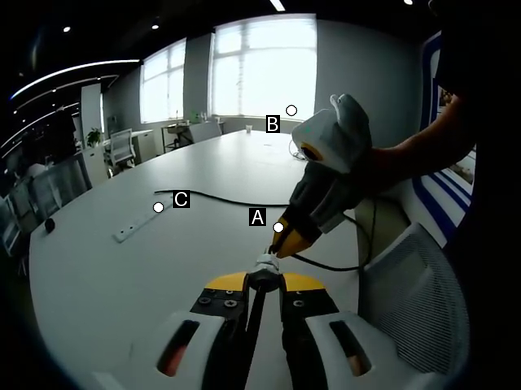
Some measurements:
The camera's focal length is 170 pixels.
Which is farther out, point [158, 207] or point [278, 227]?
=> Point [158, 207].
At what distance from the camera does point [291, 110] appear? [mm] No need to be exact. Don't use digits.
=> Two thousand one hundred seventy-eight millimetres.
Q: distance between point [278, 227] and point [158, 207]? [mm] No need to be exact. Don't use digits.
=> Four hundred forty-eight millimetres.
